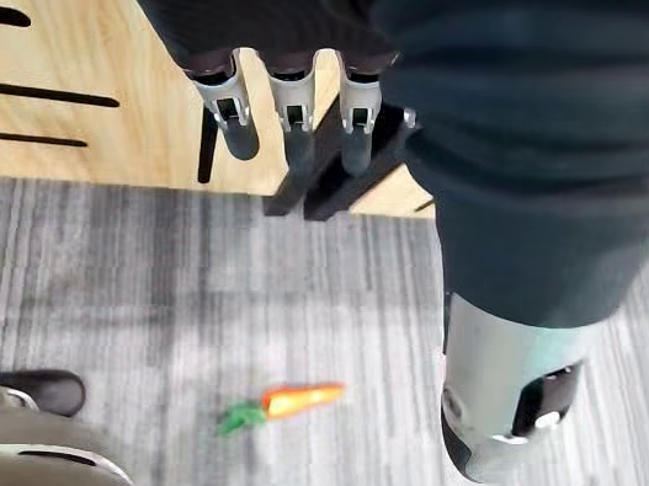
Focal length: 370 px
0.31 m: is the spot at pixel column 230, row 294 farther than that from the camera? (yes/no)
Answer:
yes
How far into the scene is the spot at pixel column 509, row 246, counting from the camera (m)? A rough figure will do.
Answer:
about 0.07 m
What depth does the camera see the spot at pixel column 41, row 334 at (m)? A rough figure will do.
Answer:
about 0.56 m
how much further is the spot at pixel column 324, row 279 than the spot at pixel column 542, row 283 from the cam
In m, please. A rough figure will do.
Answer:
about 0.65 m
